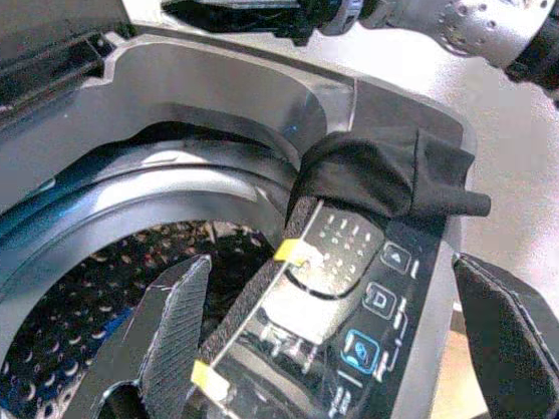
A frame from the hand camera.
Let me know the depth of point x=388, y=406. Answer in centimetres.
Around 17.9 cm.
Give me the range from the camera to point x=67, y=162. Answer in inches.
Around 15.6 in.
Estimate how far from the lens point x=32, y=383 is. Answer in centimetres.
Around 45.4 cm.
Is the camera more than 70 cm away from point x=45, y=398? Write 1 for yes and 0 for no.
0
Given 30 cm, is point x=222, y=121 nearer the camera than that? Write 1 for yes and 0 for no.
0
